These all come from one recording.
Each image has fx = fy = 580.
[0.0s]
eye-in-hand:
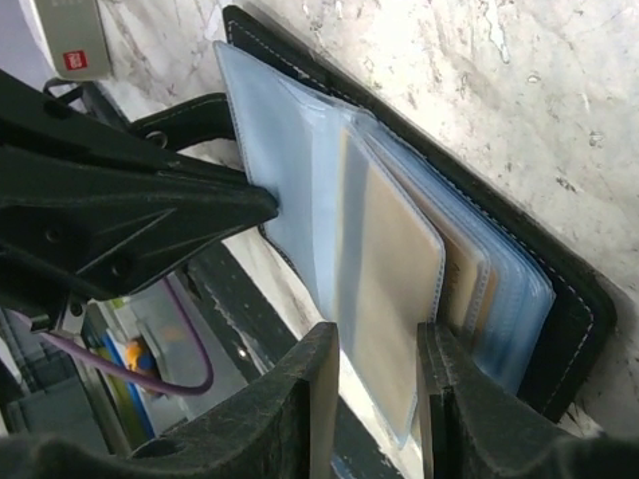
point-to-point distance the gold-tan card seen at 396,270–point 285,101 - 7 cm
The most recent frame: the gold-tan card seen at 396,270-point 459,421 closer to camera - Point 459,421
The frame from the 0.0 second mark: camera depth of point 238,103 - 21 cm
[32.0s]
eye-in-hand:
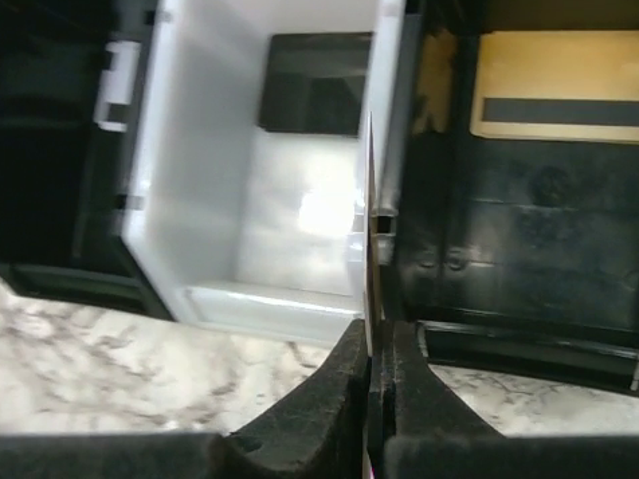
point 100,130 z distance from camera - 40 cm
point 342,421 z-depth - 8 cm
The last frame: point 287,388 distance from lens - 32 cm
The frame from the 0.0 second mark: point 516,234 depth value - 12 cm
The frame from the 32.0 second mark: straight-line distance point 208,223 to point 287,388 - 10 cm
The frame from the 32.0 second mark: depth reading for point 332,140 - 33 cm
